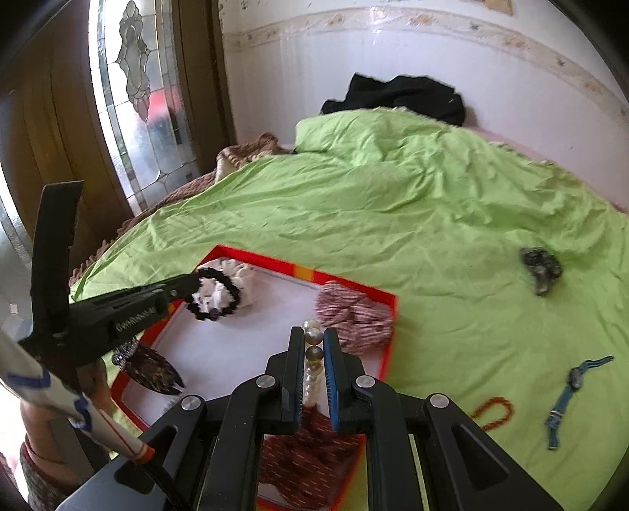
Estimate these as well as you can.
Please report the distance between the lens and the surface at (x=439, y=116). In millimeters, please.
Measured from the camera, the surface at (x=439, y=116) is 459 mm away.
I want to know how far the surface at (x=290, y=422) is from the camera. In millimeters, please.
Seen from the camera, the surface at (x=290, y=422) lies at a depth of 62 mm.
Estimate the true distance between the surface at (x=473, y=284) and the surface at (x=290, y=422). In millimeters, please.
The real-world distance between the surface at (x=473, y=284) and the surface at (x=290, y=422) is approximately 363 mm.
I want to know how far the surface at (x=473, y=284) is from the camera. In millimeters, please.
The surface at (x=473, y=284) sits 314 mm from the camera.
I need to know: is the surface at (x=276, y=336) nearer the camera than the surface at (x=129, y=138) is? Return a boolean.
true
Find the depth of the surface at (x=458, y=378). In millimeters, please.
Along the camera's viewing axis, the surface at (x=458, y=378) is 220 mm out.
